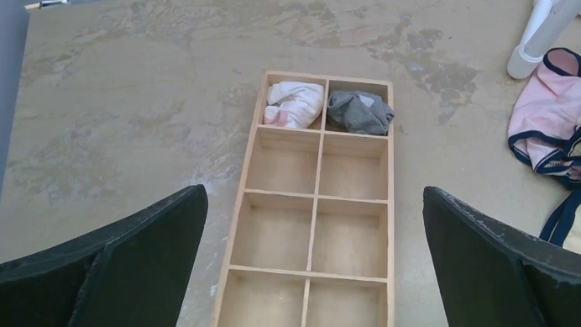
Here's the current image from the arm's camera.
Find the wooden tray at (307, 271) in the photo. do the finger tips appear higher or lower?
The finger tips are higher in the photo.
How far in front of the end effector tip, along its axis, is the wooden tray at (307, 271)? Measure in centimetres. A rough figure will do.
Close to 5 centimeters.
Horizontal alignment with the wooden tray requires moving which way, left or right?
Left, I think.
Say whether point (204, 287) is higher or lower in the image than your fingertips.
Point (204, 287) is lower in the image.
